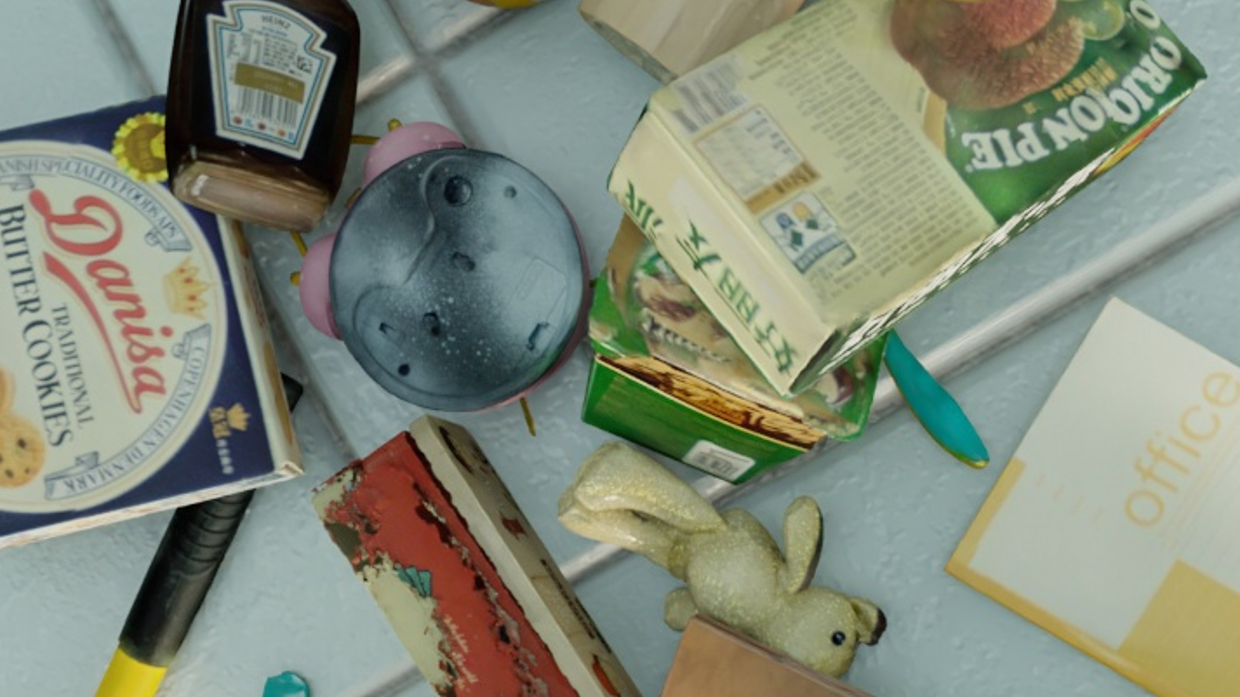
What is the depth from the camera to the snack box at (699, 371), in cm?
67.6
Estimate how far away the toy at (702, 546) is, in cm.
70.6
